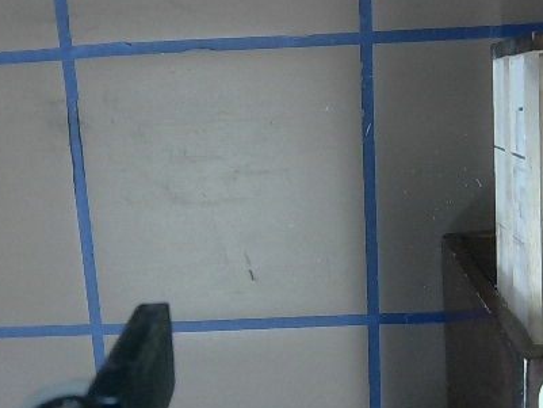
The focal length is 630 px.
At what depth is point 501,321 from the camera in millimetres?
358

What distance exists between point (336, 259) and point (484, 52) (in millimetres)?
205

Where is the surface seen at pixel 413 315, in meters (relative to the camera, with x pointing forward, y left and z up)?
(0.535, -0.120, -0.093)

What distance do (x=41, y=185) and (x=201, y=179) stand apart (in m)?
0.13

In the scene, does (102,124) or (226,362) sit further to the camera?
(226,362)

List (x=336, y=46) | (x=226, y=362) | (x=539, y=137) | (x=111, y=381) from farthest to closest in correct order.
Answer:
(x=226, y=362) → (x=336, y=46) → (x=539, y=137) → (x=111, y=381)

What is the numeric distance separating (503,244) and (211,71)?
256mm

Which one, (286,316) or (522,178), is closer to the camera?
(522,178)

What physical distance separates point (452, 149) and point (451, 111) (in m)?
0.03

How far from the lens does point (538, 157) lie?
32.9 centimetres

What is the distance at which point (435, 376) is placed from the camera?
547 millimetres

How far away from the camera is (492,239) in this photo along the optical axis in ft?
1.61

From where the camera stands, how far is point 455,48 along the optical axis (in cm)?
47.9

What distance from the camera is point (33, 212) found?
539mm

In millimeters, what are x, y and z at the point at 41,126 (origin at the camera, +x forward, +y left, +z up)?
(520, 185, 63)

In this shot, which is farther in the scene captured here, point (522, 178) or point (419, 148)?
point (419, 148)

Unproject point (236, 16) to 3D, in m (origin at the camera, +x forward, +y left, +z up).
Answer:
(0.486, 0.028, 0.145)

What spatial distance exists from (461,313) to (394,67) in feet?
0.63

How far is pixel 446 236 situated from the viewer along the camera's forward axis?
0.51m

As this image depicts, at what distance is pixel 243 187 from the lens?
520 millimetres

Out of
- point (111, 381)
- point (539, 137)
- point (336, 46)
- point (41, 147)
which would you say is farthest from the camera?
point (41, 147)

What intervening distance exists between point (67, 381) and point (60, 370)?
0.01 m

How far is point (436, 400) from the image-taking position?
1.811 ft
